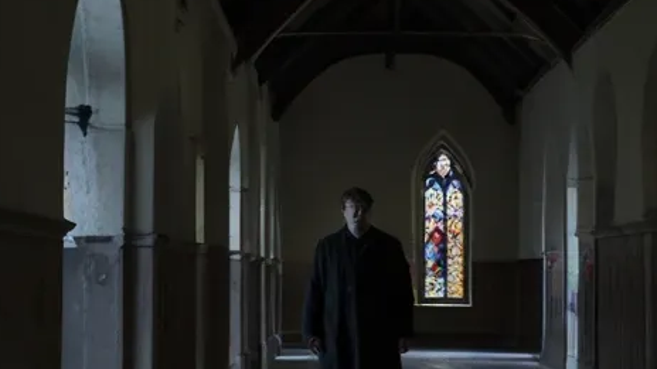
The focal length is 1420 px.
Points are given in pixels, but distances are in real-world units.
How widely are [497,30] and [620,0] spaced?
22.3ft

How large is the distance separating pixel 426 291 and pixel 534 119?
4511 millimetres

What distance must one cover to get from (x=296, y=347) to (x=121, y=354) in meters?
15.5

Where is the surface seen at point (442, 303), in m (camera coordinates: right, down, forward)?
(1.99, 2.08, 24.80)

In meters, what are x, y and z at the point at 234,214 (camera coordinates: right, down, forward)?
(-1.08, 0.34, 16.29)

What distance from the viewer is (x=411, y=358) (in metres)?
20.1

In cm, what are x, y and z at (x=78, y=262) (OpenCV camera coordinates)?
(-147, 46, 829)

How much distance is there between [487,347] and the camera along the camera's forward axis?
77.1 ft

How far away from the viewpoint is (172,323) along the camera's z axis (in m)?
9.43

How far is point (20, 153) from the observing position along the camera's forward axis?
16.0ft

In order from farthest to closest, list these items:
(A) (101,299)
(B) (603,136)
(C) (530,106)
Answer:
1. (C) (530,106)
2. (B) (603,136)
3. (A) (101,299)

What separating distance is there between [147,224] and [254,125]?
9.74m

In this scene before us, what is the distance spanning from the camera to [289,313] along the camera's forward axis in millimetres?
24284

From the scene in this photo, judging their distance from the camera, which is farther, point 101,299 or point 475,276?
point 475,276

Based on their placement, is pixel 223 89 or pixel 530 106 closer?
pixel 223 89

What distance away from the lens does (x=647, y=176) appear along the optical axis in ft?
41.4

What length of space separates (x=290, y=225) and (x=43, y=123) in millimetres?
18944

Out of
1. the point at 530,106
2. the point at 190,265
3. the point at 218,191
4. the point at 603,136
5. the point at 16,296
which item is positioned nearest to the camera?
the point at 16,296

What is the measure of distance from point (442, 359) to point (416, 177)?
5361 mm

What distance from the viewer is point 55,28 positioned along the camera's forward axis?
17.6 ft

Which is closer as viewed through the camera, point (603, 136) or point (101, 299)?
point (101, 299)

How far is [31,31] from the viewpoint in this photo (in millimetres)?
5013

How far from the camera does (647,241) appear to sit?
12.5 m
